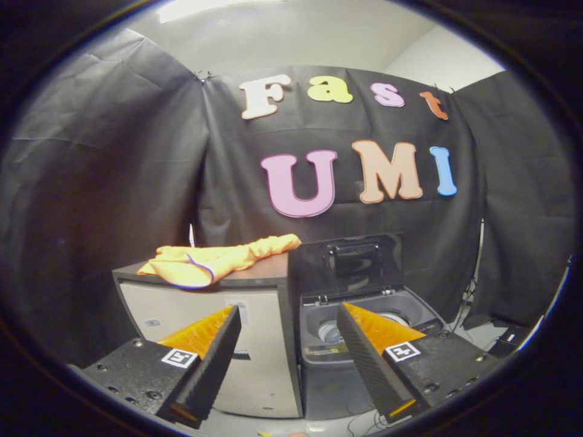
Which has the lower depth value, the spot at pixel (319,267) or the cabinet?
The cabinet
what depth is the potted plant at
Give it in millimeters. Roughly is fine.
Not found
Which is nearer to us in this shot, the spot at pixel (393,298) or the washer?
The washer
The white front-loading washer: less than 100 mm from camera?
No white front-loading washer in view
